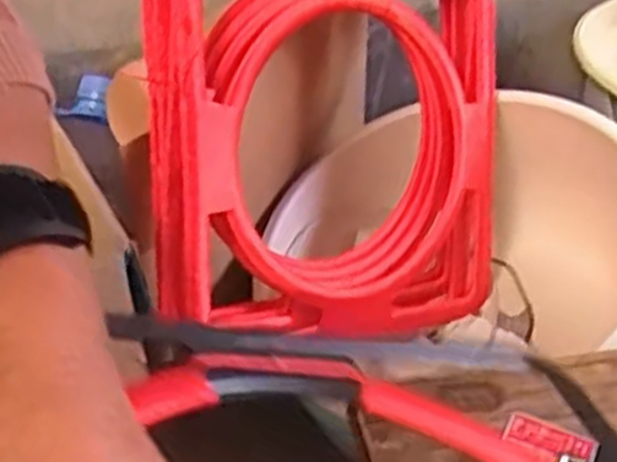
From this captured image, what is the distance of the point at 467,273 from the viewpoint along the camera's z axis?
0.959m

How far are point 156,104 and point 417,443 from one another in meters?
0.336

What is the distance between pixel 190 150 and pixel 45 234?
459 mm

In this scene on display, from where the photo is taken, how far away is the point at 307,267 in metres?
0.851

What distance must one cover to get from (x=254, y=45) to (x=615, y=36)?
56.5cm

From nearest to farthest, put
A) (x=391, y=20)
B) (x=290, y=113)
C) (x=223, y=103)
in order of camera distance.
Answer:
(x=223, y=103)
(x=391, y=20)
(x=290, y=113)

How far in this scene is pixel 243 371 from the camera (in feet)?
1.270

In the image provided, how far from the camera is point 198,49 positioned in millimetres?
717

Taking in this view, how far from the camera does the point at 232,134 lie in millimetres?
755

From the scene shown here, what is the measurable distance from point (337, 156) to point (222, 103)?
28.3 centimetres

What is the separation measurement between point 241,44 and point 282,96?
0.182m

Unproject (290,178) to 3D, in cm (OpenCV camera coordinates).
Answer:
(-2.1, -5.9, 102.2)

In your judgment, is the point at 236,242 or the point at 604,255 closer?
the point at 236,242

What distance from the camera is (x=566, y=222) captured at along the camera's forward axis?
38.39 inches

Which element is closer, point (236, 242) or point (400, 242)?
point (236, 242)

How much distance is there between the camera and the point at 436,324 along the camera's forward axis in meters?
0.934

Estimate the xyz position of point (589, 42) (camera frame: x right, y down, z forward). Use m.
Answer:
(0.342, -0.231, 1.137)

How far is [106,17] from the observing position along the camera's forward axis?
35.76 inches

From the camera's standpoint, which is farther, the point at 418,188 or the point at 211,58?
the point at 418,188

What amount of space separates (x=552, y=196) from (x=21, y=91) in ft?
2.434

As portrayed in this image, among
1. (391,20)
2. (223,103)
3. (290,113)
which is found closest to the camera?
(223,103)

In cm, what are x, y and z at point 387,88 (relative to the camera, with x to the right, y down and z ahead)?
(10.3, -18.8, 121.8)

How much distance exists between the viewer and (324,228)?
1020 millimetres
